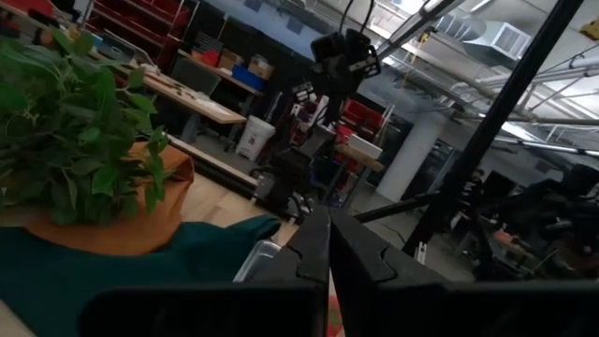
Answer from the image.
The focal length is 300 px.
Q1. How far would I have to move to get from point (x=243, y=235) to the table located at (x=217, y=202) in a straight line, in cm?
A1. 28.7

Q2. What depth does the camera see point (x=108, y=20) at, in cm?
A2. 433.6

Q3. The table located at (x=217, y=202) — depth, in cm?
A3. 64.6

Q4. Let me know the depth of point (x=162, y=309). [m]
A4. 0.035

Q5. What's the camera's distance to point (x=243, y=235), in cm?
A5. 38.0

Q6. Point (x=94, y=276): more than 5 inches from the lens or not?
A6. yes

